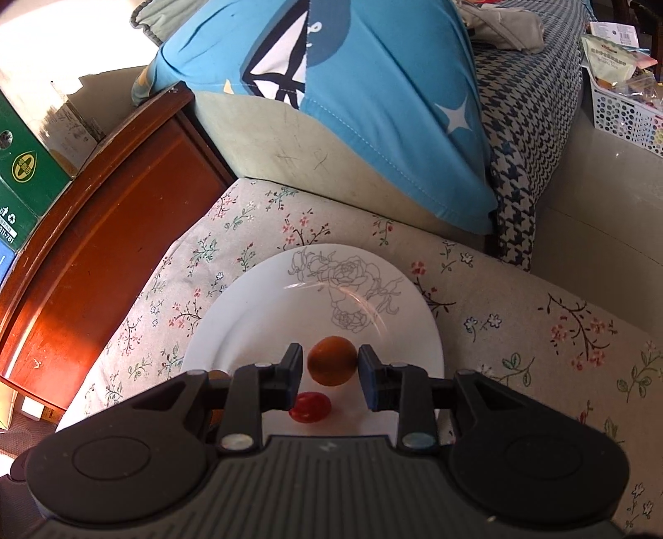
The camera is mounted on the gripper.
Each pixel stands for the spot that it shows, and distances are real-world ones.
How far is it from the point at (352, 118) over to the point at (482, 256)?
Around 12.2 cm.
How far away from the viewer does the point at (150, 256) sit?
Estimated at 35.3 cm.
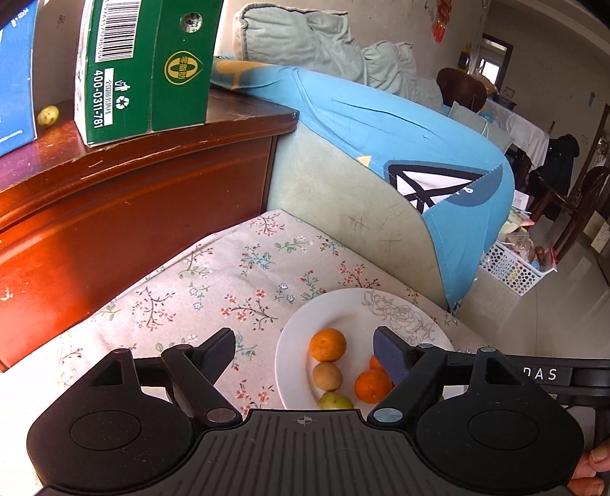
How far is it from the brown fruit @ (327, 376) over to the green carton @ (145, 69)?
Around 29.6 cm.
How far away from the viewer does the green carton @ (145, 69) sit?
Estimated at 15.4 cm.
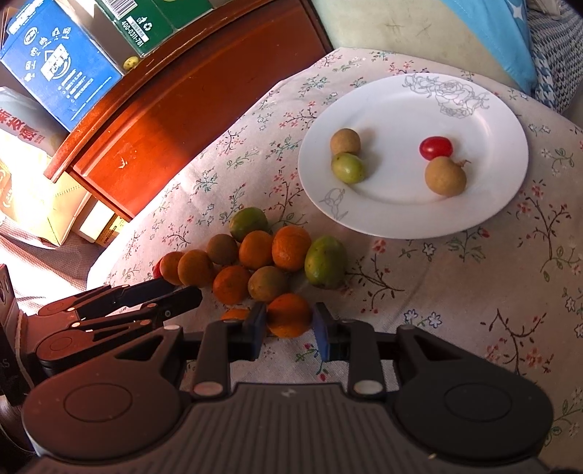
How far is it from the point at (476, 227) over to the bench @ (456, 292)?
Around 4.8 cm.
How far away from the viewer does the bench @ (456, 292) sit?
Estimated at 13.8 cm.
